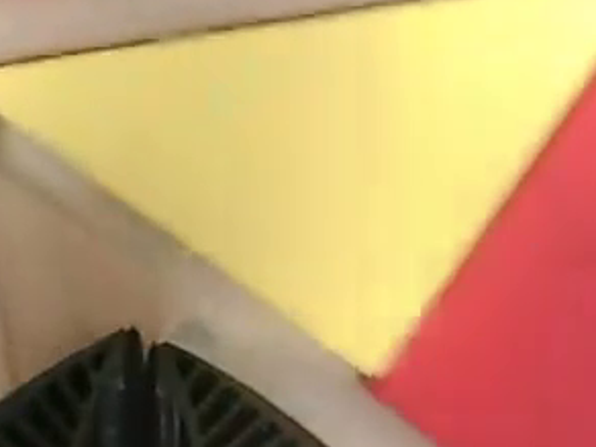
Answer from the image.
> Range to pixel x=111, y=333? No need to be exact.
0.13 meters
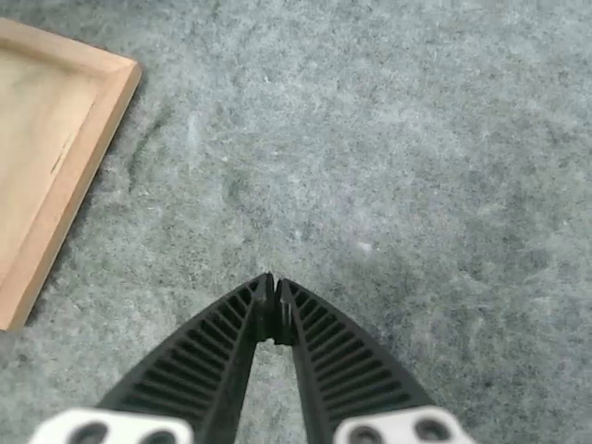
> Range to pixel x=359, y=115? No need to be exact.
0.20 meters
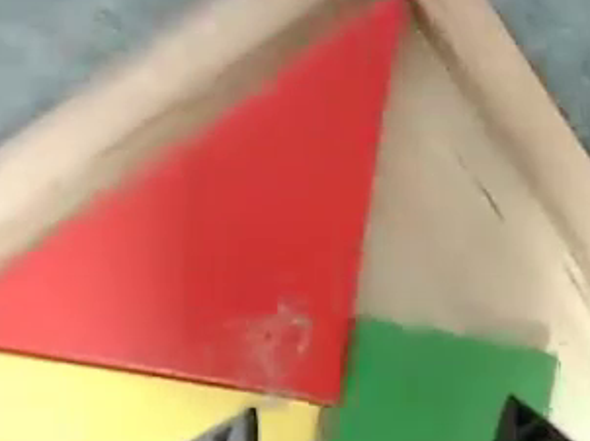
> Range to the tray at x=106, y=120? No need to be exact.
0.16 meters
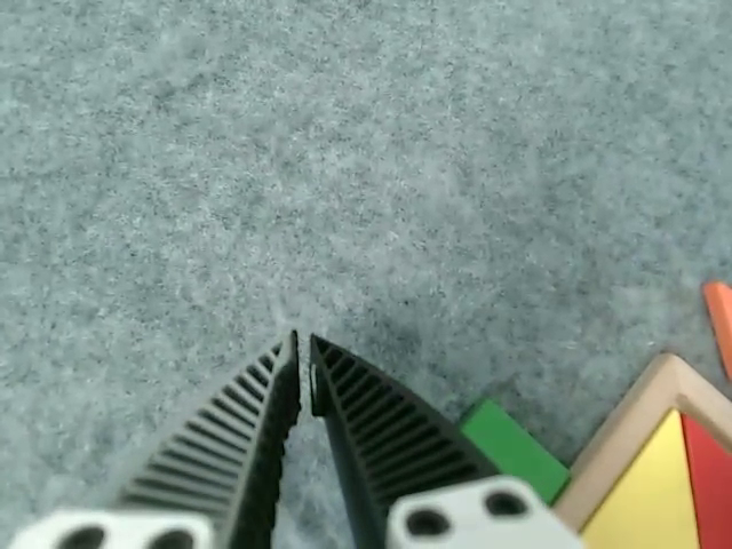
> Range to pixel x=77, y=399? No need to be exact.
0.16 meters
